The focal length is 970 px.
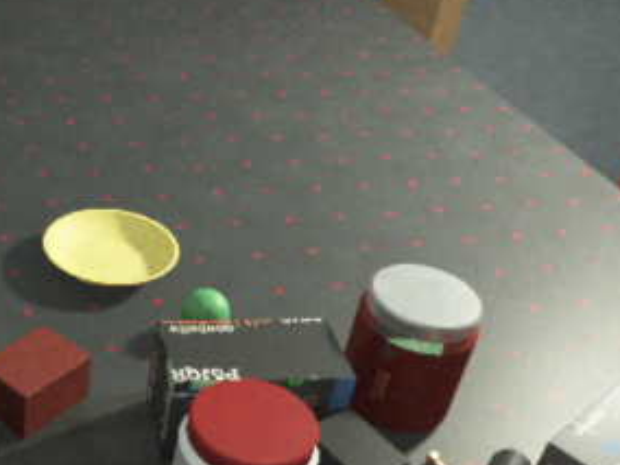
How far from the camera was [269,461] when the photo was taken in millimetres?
541

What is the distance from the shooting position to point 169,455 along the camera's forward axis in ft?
2.161

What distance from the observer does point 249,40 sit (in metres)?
1.394

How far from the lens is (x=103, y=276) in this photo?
0.836 meters

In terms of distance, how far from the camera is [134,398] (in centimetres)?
71.3

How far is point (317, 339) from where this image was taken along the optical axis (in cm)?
69.7

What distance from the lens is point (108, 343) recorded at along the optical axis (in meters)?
0.765
